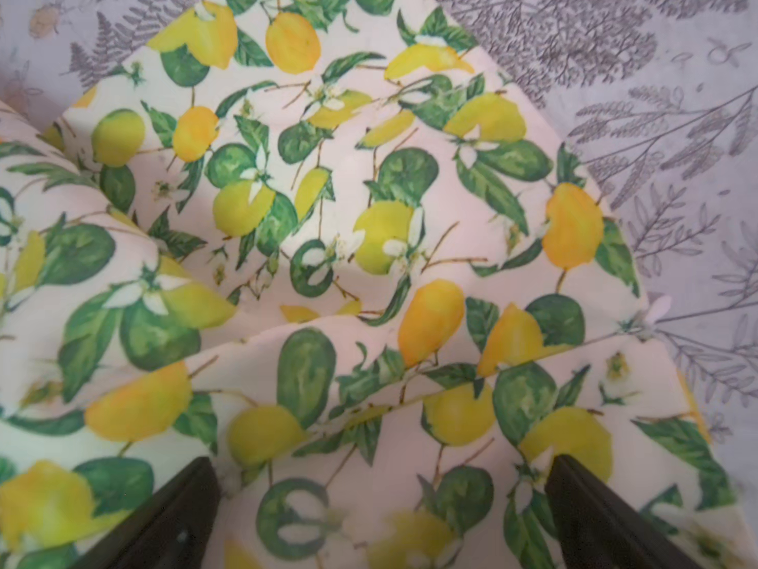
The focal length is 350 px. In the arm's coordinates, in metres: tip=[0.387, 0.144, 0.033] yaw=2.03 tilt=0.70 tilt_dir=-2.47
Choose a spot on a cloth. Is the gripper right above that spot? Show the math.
Cloth: pixel (382, 469)
Where the gripper would land: (390, 470)
Offset right in the picture ~ -0.002 m
Offset up in the picture ~ 0.000 m
Picture right, in the arm's axes = (cos(yaw), sin(yaw)) = (cos(2.03), sin(2.03)) = (-0.443, 0.896)
Picture up, in the arm's axes = (-sin(yaw), cos(yaw)) = (-0.896, -0.443)
Move = offset right * picture right + offset up * picture up = -0.002 * (-0.443, 0.896) + 0.000 * (-0.896, -0.443) = (0.001, -0.002) m
Goal = tip + move = (0.387, 0.144) + (0.001, -0.002) = (0.388, 0.142) m
Length of the move = sqrt(0.001**2 + (-0.002)**2) = 0.002 m
Lined up (within 0.02 m)? 0.002 < 0.02, so yes
